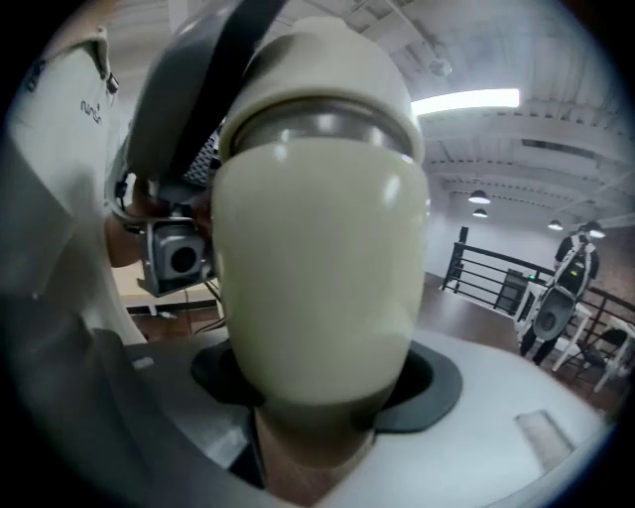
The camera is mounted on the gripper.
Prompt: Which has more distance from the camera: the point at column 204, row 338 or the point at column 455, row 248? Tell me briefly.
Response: Looks like the point at column 455, row 248.

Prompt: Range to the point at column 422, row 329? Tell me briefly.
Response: Close to 47.7 cm.

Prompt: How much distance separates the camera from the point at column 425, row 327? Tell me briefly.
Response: Roughly 48.9 cm from the viewpoint.

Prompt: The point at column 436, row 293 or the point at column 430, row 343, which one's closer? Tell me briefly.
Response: Closer: the point at column 430, row 343

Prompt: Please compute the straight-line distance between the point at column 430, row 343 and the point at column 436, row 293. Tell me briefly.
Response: Just about 49.8 cm.

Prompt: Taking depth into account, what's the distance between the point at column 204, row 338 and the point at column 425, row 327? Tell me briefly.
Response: That's roughly 76.8 cm.

